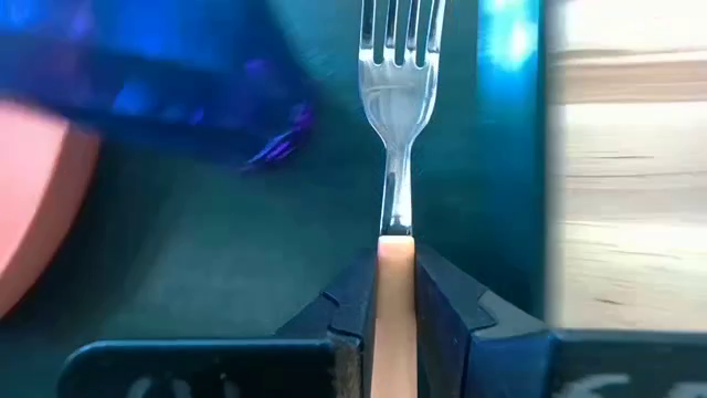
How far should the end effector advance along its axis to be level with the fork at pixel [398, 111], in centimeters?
2.2 cm

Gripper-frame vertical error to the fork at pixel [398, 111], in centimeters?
4.2 cm up

